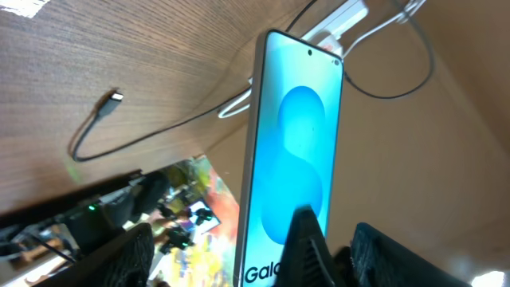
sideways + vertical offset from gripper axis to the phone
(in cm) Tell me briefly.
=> It needs 2.4 centimeters to the right and 4.5 centimeters up.
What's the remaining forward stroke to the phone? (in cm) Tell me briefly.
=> Roughly 7.2 centimeters.
